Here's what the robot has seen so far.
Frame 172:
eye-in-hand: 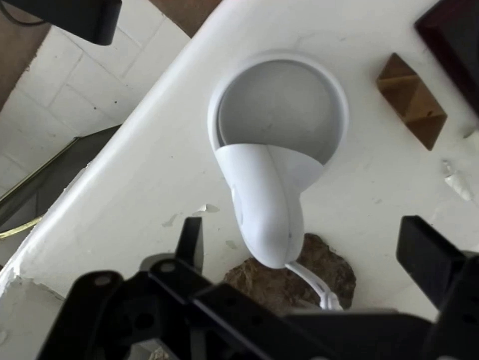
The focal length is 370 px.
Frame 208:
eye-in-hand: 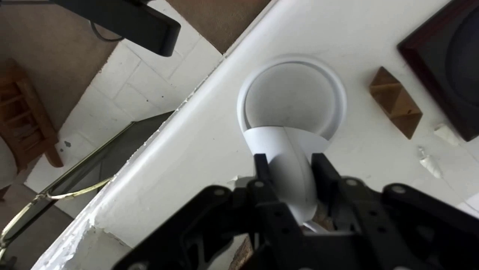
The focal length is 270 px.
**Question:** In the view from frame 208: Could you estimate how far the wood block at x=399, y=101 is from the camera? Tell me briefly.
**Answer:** About 9.1 inches from the camera.

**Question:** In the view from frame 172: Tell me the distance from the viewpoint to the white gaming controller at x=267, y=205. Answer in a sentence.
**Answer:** It's roughly 6.8 inches from the lens.

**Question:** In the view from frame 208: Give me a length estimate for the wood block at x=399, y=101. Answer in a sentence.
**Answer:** That's around 2.3 inches.

